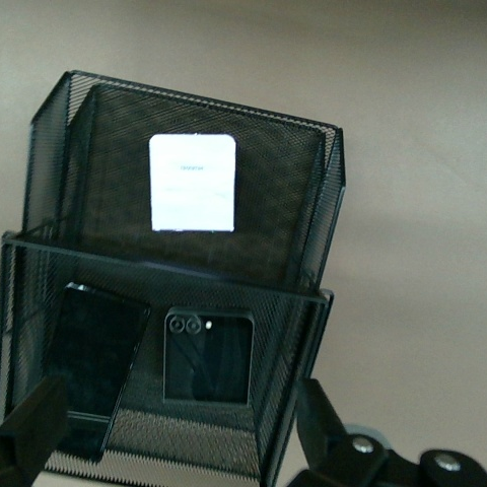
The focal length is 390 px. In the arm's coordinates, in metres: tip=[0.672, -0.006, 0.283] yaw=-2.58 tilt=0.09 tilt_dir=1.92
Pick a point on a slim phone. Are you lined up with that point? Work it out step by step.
Slim phone: at (95, 369)
Spot straight below the gripper: (203, 248)
Offset right in the image ≈ -0.087 m
Offset up in the image ≈ -0.074 m
Image right, in the arm's axes = (cos(yaw), sin(yaw)) = (cos(-2.58), sin(-2.58)) = (-0.846, -0.533)
Image up, in the arm's axes = (-sin(yaw), cos(yaw)) = (0.533, -0.846)
Move = offset right × image right + offset up × image up = -0.087 × (-0.846, -0.533) + (-0.074) × (0.533, -0.846) = (0.034, 0.109) m
Goal = tip + move = (0.672, -0.006) + (0.034, 0.109) = (0.706, 0.103) m
Length of the move = √(0.034² + 0.109²) = 0.114 m
Lined up (within 0.02 m)? 0.114 ≥ 0.02, so no
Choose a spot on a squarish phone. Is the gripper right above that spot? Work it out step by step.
Squarish phone: at (208, 356)
Spot straight below the gripper: (203, 248)
Offset right in the image ≈ 0.006 m
Offset up in the image ≈ -0.059 m
Image right, in the arm's axes = (cos(yaw), sin(yaw)) = (cos(-2.58), sin(-2.58)) = (-0.846, -0.533)
Image up, in the arm's axes = (-sin(yaw), cos(yaw)) = (0.533, -0.846)
Move = offset right × image right + offset up × image up = 0.006 × (-0.846, -0.533) + (-0.059) × (0.533, -0.846) = (-0.037, 0.047) m
Goal = tip + move = (0.672, -0.006) + (-0.037, 0.047) = (0.635, 0.041) m
Length of the move = √((-0.037)² + 0.047²) = 0.060 m
Lined up (within 0.02 m)? 0.060 ≥ 0.02, so no
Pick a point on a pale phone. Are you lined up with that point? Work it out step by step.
Pale phone: at (192, 182)
Spot straight below the gripper: (203, 248)
Offset right in the image ≈ -0.006 m
Offset up in the image ≈ 0.076 m
Image right, in the arm's axes = (cos(yaw), sin(yaw)) = (cos(-2.58), sin(-2.58)) = (-0.846, -0.533)
Image up, in the arm's axes = (-sin(yaw), cos(yaw)) = (0.533, -0.846)
Move = offset right × image right + offset up × image up = -0.006 × (-0.846, -0.533) + 0.076 × (0.533, -0.846) = (0.046, -0.061) m
Goal = tip + move = (0.672, -0.006) + (0.046, -0.061) = (0.718, -0.067) m
Length of the move = √(0.046² + (-0.061)²) = 0.076 m
Lined up (within 0.02 m)? 0.076 ≥ 0.02, so no
